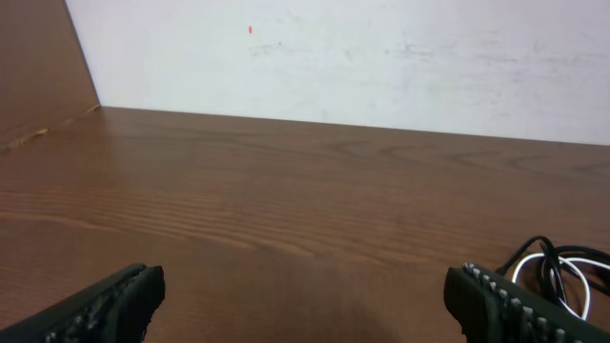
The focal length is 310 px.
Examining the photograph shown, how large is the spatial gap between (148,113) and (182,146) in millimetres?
182

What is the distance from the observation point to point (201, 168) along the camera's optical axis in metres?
0.462

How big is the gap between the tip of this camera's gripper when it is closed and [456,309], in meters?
0.050

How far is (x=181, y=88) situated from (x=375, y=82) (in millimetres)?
383

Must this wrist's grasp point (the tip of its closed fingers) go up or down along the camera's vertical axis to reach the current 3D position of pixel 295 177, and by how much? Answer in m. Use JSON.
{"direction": "up", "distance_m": 0.025}

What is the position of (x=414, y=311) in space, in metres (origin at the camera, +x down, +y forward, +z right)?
(0.122, 0.270, 0.094)

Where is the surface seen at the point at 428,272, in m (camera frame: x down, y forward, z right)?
(0.100, 0.306, 0.120)

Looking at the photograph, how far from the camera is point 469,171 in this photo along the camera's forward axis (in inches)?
18.62

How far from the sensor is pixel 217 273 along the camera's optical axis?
0.981 feet

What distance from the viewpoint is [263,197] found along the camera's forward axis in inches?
15.89

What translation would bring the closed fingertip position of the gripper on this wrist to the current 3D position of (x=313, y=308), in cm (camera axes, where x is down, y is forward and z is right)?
(8.6, 17.5, 0.6)

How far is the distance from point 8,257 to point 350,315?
342 mm

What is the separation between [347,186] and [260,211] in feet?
0.417

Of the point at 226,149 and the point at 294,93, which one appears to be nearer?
the point at 226,149

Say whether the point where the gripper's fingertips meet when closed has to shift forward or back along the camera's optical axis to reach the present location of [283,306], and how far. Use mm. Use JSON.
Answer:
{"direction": "forward", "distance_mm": 175}

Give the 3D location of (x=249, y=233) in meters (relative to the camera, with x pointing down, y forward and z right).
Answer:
(0.069, 0.346, -0.065)

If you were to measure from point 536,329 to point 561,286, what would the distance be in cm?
27.0

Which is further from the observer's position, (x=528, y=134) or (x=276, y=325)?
(x=528, y=134)

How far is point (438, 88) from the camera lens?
555mm

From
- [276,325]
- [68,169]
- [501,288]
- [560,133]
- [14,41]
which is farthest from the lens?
[560,133]

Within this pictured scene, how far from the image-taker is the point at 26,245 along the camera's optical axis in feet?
1.058

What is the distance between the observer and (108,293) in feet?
0.243

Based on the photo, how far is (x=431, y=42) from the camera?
0.519 meters

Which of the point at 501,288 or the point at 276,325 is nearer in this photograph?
the point at 501,288

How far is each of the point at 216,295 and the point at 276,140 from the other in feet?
1.041

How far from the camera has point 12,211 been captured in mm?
367

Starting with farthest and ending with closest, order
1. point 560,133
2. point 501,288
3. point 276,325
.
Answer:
1. point 560,133
2. point 276,325
3. point 501,288
